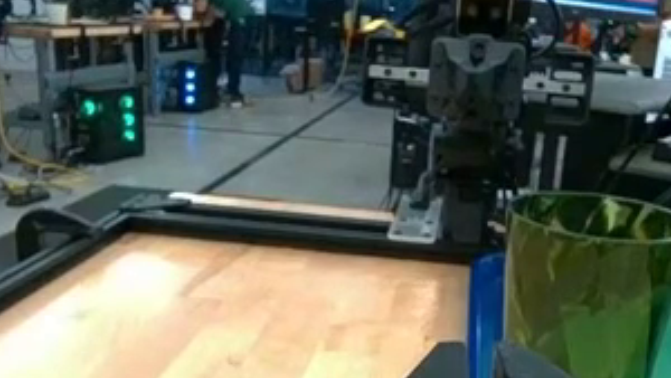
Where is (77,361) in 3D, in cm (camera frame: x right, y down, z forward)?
(-17.9, 12.1, 51.4)

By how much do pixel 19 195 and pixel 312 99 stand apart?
8.396 feet

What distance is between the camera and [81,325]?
0.57 meters

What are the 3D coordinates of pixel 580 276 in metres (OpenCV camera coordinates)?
(0.109, 0.039, 0.312)

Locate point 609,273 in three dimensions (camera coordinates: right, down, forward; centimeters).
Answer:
(12.2, 3.7, 30.9)

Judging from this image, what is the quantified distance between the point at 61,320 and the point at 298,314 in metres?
0.18

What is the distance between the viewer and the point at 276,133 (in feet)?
18.69

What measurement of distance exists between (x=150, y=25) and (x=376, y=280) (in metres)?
3.83

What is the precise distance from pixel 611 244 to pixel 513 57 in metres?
0.28

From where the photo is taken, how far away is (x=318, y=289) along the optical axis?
0.67 metres

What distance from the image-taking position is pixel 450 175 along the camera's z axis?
0.75 m

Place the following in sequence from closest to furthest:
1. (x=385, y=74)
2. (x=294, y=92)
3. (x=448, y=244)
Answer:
(x=385, y=74), (x=448, y=244), (x=294, y=92)

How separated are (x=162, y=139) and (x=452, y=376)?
5.44m

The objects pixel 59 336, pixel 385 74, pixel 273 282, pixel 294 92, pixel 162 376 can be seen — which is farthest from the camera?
pixel 294 92

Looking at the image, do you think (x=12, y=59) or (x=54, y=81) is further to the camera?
(x=12, y=59)

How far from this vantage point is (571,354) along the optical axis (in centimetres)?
32.7

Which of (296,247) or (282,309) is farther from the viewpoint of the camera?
(296,247)

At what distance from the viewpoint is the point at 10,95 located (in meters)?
4.51

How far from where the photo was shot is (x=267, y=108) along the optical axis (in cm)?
582.2

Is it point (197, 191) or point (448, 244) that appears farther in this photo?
point (197, 191)

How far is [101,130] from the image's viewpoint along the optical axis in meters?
4.47

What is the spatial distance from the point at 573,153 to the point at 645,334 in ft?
2.50

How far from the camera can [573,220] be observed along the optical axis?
38.2 cm
